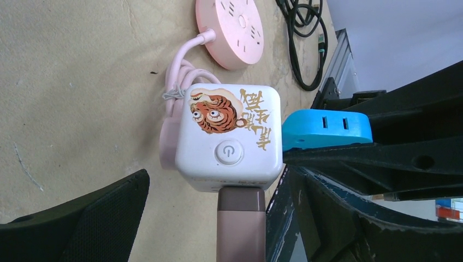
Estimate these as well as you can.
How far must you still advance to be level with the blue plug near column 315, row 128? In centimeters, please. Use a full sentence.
The fingertips would come level with the blue plug near column 315, row 128 after a forward move of 1.1cm.

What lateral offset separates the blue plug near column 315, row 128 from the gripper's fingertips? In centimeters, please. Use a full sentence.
Measured sideways from the fingers, the position of the blue plug near column 315, row 128 is 5.5cm right.

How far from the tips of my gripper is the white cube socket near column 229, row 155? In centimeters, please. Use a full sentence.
The white cube socket near column 229, row 155 sits 3.3cm from the gripper's fingertips.

